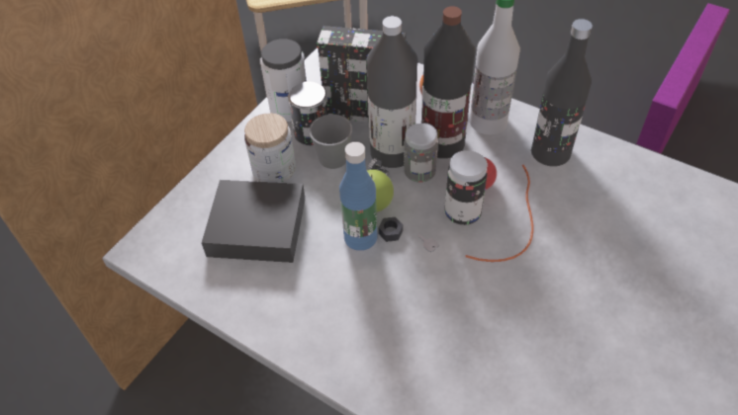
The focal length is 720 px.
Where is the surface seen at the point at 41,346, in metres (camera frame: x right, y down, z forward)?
(-1.018, 0.431, 2.197)

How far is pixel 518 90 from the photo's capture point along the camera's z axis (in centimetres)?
284.6

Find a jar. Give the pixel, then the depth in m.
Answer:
[465, 187], 1.210 m

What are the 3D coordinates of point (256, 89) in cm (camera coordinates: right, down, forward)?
(-45.7, -48.1, 289.8)

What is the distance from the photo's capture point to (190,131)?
185.8 cm

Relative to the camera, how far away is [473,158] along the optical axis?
121.7cm

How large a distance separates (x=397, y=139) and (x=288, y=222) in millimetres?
256

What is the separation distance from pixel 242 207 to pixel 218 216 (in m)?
0.047

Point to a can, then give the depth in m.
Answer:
(307, 109), 1.347 m

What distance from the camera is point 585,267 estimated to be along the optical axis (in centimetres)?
123.7

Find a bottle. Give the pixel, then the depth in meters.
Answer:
(391,94), 1.238 meters

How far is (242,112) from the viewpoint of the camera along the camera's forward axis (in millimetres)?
2030

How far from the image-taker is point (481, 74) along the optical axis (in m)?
1.332

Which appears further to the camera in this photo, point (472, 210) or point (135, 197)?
point (135, 197)

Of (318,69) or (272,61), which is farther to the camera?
(318,69)

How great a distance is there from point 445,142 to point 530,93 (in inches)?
62.26

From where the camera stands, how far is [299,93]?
4.485ft

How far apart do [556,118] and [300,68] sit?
48.8 cm

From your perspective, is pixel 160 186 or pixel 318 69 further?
pixel 160 186

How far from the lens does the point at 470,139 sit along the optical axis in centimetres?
142.9
